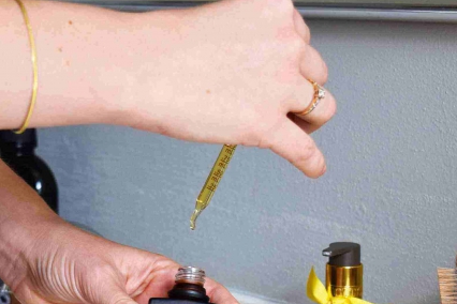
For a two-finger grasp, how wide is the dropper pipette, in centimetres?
0.8 cm.
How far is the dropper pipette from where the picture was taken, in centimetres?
82.8 cm.
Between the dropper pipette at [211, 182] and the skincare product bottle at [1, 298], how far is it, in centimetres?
34.2 cm.
